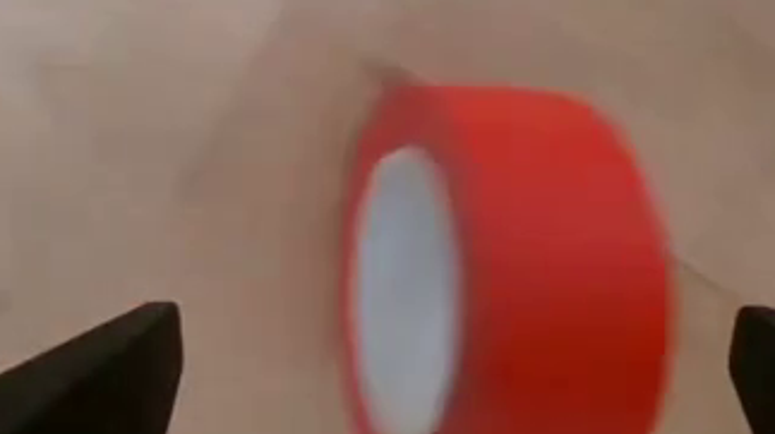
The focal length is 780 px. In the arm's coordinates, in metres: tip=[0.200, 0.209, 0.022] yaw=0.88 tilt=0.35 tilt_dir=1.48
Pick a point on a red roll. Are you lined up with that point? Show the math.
Red roll: at (505, 250)
Where the gripper would land: (466, 344)
Offset right in the picture ≈ -0.005 m, after correcting for the viewing angle (in raw pixels, the point is right of the landing spot)
Offset up in the picture ≈ 0.018 m
Picture right, in the arm's axes = (cos(yaw), sin(yaw)) = (cos(0.88), sin(0.88)) = (0.637, 0.771)
Picture up, in the arm's axes = (-sin(yaw), cos(yaw)) = (-0.771, 0.637)
Move = offset right × picture right + offset up × picture up = -0.005 × (0.637, 0.771) + 0.018 × (-0.771, 0.637) = (-0.017, 0.008) m
New position = tip + move = (0.200, 0.209) + (-0.017, 0.008) = (0.183, 0.217) m
Length of the move = √((-0.017)² + 0.008²) = 0.019 m
Lined up (within 0.02 m)? 0.019 < 0.02, so yes
